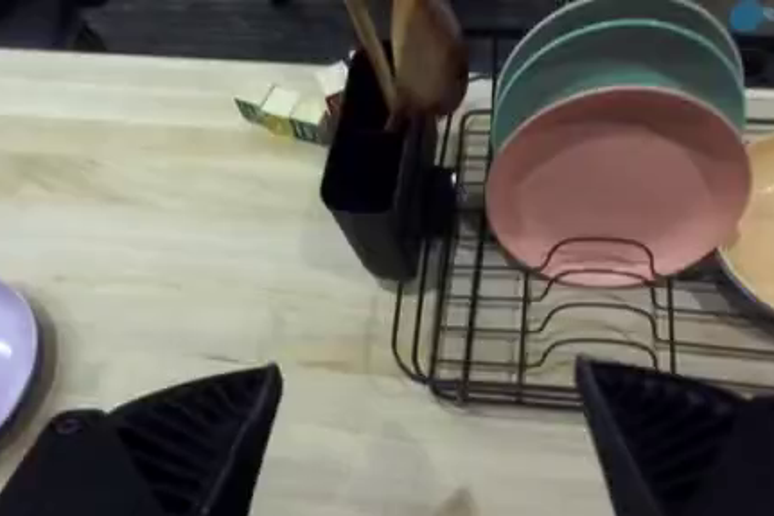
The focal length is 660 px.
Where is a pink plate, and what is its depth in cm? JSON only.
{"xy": [620, 171], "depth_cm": 46.0}
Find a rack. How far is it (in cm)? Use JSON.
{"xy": [492, 324], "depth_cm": 51.9}
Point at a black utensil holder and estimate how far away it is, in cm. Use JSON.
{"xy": [372, 189], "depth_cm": 50.4}
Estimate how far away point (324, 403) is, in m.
0.50
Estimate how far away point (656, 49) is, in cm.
43.1
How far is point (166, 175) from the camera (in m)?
0.61
